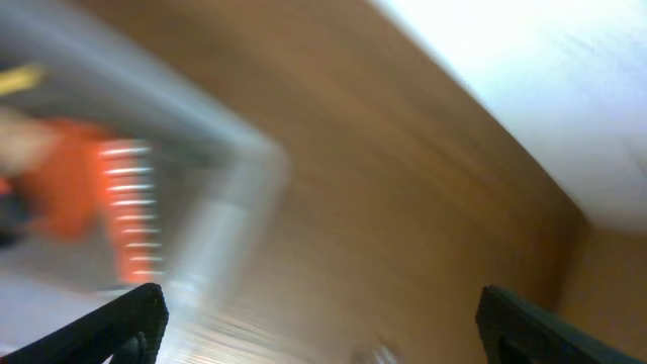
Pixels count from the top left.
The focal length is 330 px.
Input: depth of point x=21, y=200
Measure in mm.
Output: 255mm.
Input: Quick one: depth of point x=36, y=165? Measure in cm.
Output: 25.8cm.
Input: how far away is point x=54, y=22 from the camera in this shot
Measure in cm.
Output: 26.1cm.
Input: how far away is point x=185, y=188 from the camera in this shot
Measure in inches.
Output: 12.2in.
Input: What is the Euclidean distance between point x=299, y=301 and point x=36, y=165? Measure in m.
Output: 0.274m.
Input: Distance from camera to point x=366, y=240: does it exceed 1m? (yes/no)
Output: No.
